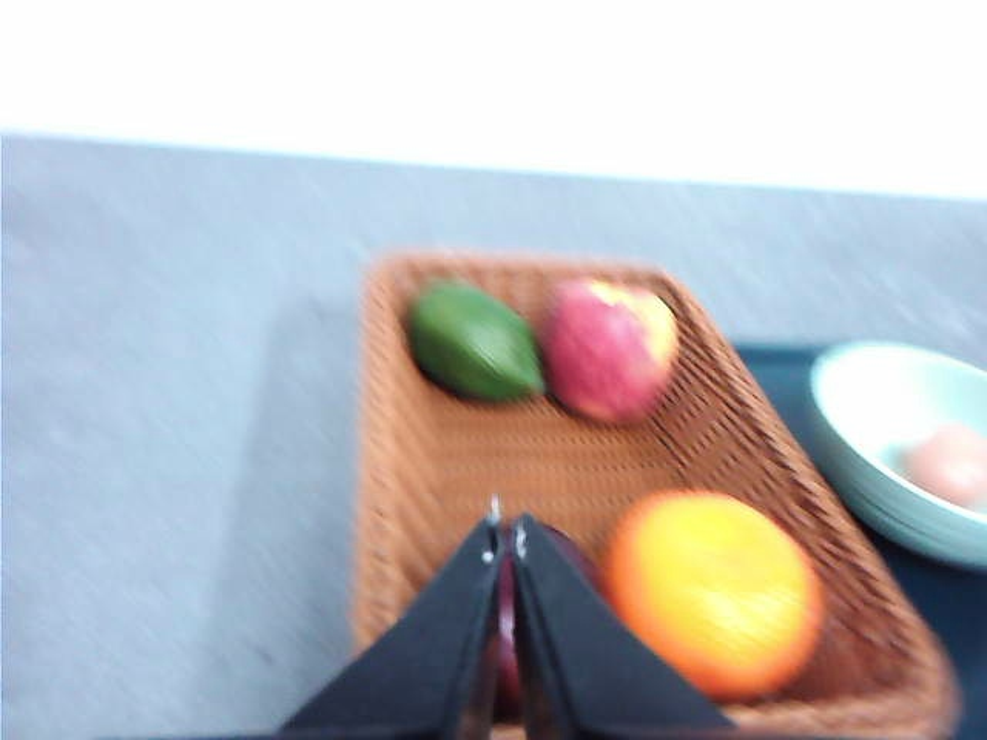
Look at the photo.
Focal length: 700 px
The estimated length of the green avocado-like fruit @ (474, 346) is 8 cm.
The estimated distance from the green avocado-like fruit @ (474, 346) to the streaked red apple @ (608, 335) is 7 cm.
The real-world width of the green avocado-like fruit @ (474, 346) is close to 5 cm.
